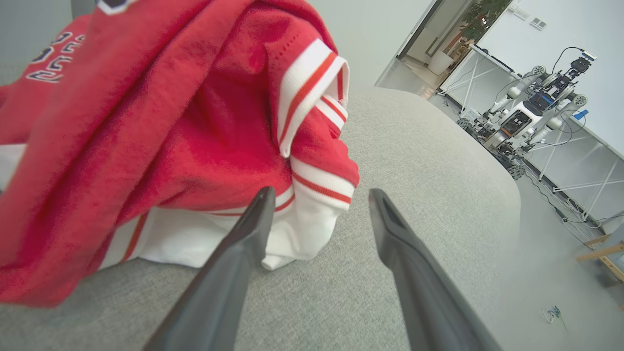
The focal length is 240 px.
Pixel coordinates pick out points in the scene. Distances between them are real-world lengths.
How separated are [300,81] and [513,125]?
2217 millimetres

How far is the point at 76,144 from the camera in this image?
7.7 centimetres

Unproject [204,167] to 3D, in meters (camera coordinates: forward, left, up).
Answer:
(0.105, 0.048, 0.003)

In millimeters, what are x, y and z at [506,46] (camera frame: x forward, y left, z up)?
(2764, -2338, 1549)

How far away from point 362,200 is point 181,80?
19.8cm

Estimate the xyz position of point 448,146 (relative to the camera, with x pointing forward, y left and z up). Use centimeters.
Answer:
(51.4, -29.6, 6.3)

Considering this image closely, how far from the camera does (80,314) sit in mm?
108

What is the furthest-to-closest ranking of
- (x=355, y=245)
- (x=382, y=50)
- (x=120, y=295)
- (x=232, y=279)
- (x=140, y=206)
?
(x=382, y=50) > (x=355, y=245) > (x=120, y=295) > (x=140, y=206) > (x=232, y=279)

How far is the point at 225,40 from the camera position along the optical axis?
94mm

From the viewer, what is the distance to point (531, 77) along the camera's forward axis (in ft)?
5.29

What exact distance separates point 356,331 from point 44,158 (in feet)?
0.59

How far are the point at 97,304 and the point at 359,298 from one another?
0.16 metres

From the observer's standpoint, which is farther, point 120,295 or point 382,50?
point 382,50

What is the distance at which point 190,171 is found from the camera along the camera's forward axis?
0.331 feet

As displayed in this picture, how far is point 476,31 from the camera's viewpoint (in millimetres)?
3092

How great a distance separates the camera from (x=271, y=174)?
125 millimetres

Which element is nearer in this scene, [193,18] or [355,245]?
[193,18]

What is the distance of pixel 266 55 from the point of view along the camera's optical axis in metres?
0.10

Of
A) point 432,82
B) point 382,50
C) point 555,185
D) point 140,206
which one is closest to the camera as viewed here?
point 140,206

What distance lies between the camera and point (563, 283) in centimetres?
133.8

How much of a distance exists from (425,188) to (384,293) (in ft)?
0.62

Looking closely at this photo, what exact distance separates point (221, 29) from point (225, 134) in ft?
0.14

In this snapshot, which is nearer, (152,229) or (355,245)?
(152,229)
